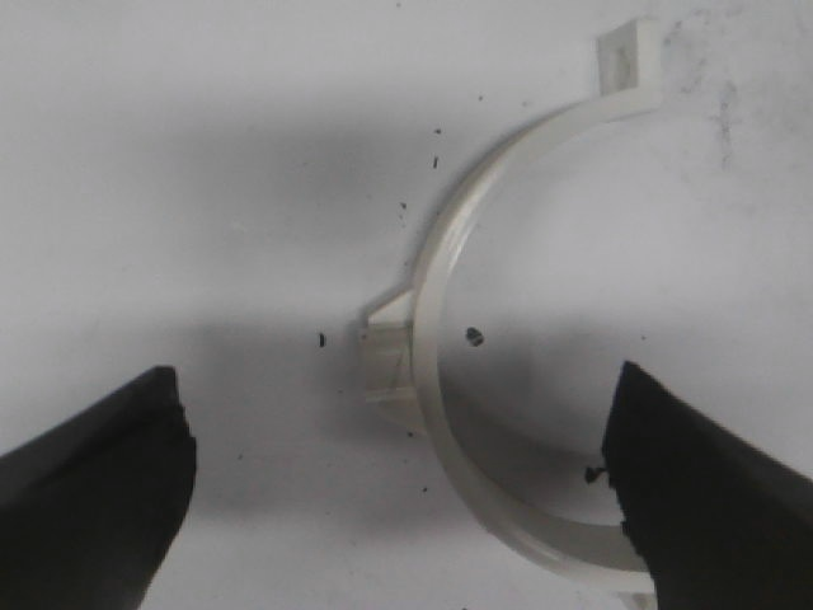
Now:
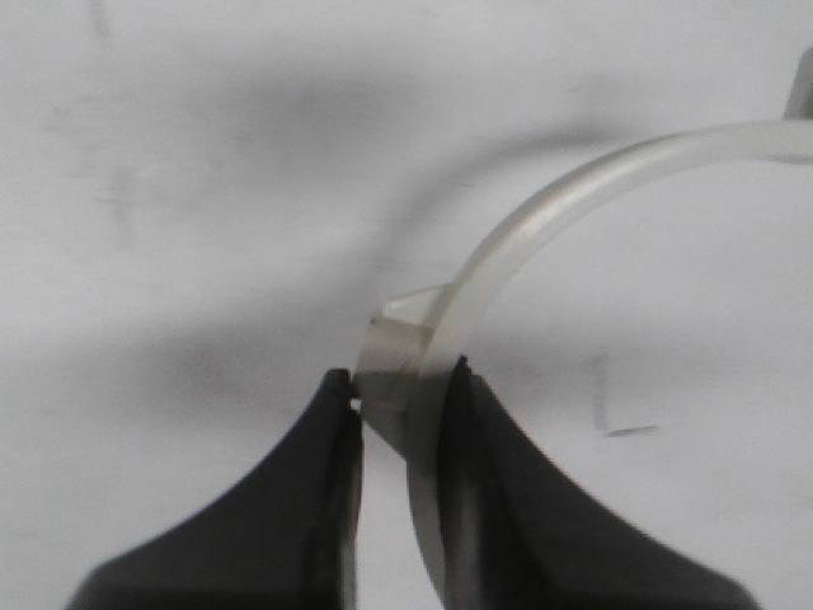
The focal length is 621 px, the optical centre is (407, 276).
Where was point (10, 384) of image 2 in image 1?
[626, 308]
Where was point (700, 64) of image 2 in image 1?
out of view
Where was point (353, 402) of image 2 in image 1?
moved
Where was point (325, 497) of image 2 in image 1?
on the gripper
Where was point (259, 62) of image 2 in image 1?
out of view
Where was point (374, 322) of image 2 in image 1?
moved
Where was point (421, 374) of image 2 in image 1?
moved
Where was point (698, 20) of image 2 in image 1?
out of view
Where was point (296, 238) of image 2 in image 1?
out of view
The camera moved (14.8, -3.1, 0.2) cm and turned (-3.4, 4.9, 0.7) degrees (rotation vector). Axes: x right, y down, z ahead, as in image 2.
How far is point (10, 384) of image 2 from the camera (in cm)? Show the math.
Match in image 1: (626, 308)
Lens distortion: small
Without the rotation = (626, 308) rotated by (3.4, -4.9, -0.7) degrees = (568, 268)
Shift in x = 568 − 10 = 558 px
Pixels from centre = 568 − 407 = 161 px
Depth = (focal length × move right − pixels from centre × move ahead) / shift = (621 × 14.8 − 161 × 0.2) / 558 = (9190.8 − 32.2) / 558 = 9158.6 / 558 = 16.4 cm
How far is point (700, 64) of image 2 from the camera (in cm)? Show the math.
Match in image 1: out of view, so can't triangulate
Depth ≈ 18.5 cm
